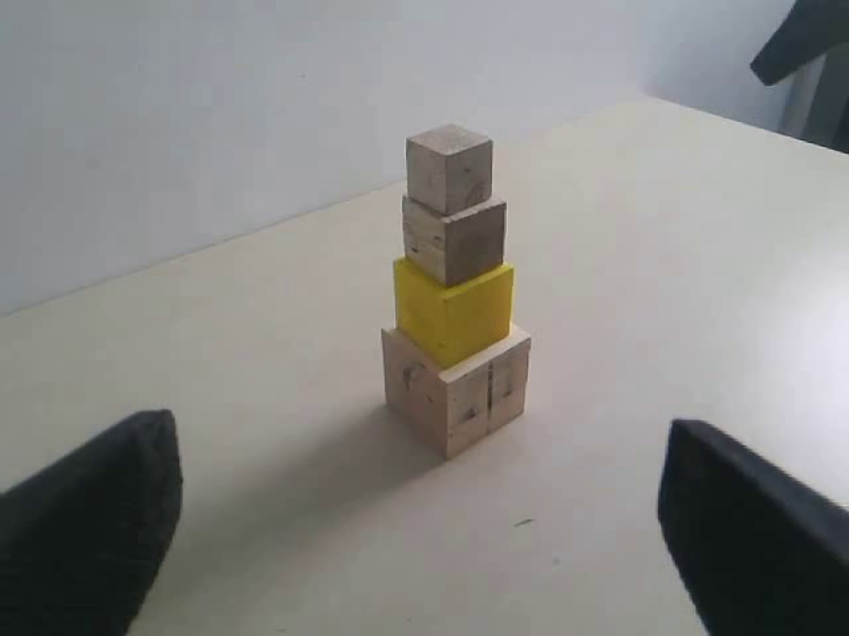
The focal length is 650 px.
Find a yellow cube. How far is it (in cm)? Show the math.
Location: (455, 321)
Edges: (396, 311), (509, 317)
Size in the image = √((509 - 396)² + (317 - 311)²) = 113 px
True size ≈ 8.1 cm
Depth = focal length · true size / size in the image = 650 · 8.1 / 113 = 46.6 cm
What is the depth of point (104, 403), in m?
0.539
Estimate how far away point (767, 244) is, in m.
0.708
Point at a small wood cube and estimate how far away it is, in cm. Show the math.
Location: (449, 158)
Edges: (407, 169), (491, 169)
Size in the image = 491 - 407 = 84 px
True size ≈ 5.2 cm
Depth = focal length · true size / size in the image = 650 · 5.2 / 84 = 40.2 cm
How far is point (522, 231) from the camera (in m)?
0.748
